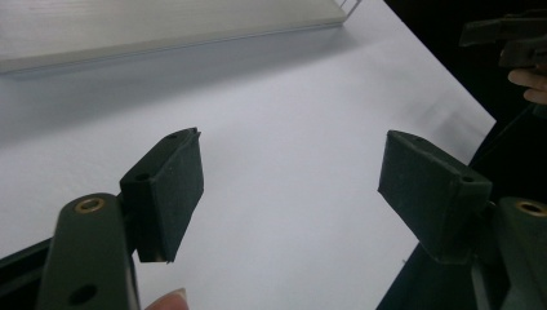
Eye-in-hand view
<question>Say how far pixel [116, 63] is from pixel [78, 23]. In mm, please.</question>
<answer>35</answer>
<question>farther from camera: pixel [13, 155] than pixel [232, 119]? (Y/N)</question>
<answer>N</answer>
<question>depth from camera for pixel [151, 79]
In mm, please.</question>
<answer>223</answer>
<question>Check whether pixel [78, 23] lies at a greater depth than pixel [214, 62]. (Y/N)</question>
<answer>N</answer>
